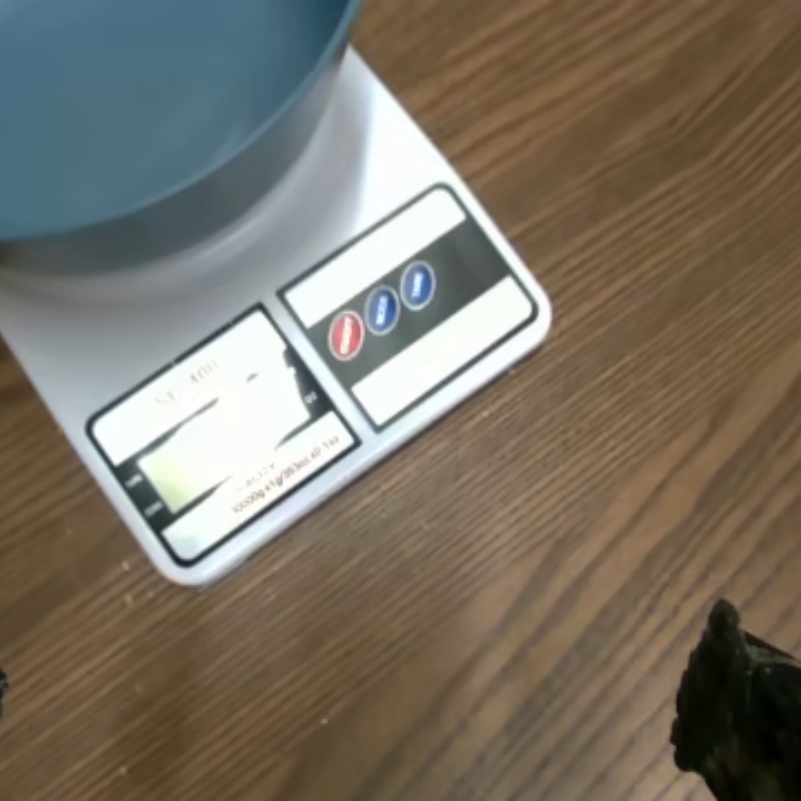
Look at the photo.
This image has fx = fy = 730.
The Euclidean distance from the gripper fingertips to the white scale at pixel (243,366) is 14 centimetres.
